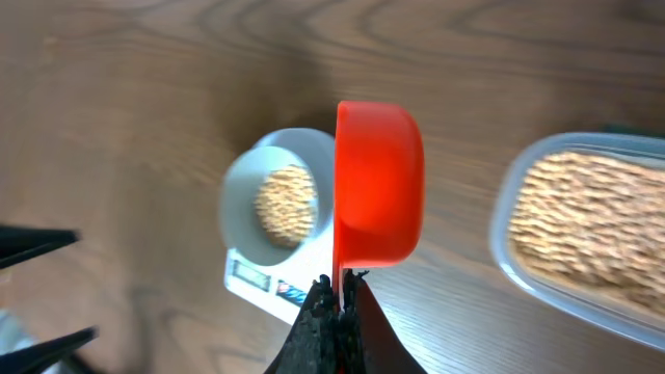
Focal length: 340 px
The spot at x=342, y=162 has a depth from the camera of 0.10m.
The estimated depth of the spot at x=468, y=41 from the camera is 0.33m.
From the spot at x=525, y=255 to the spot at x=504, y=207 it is 0.04m.
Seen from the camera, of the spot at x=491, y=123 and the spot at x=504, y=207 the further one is the spot at x=491, y=123.
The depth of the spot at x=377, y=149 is 0.10m.
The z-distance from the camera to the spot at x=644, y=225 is 0.22m.
